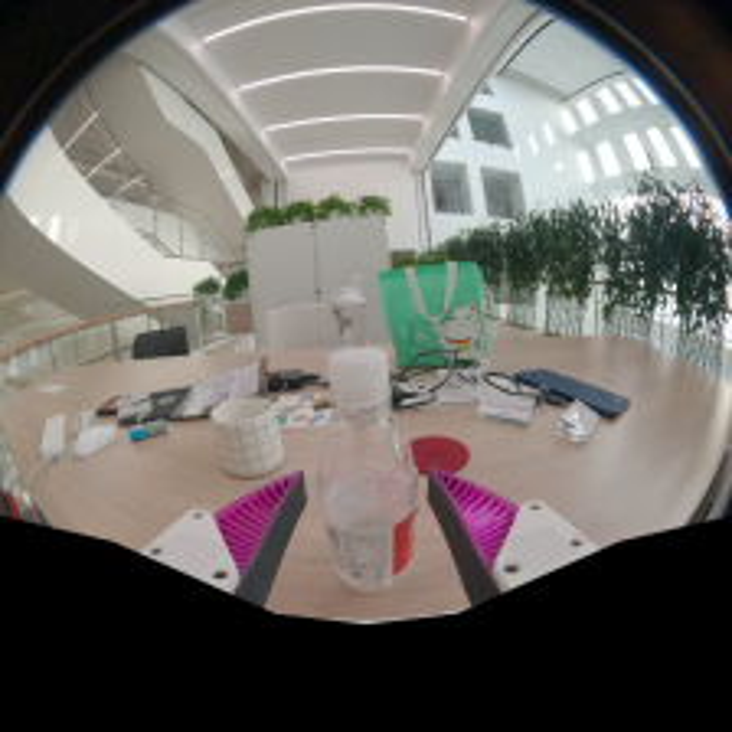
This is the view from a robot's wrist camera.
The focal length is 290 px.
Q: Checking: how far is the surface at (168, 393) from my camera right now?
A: The camera is separated from the surface at (168, 393) by 0.6 m.
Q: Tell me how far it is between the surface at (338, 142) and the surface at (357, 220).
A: A straight line from the surface at (338, 142) to the surface at (357, 220) would be 5.5 m long.
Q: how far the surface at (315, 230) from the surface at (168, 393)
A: The distance separating the surface at (315, 230) and the surface at (168, 393) is roughly 2.5 m.
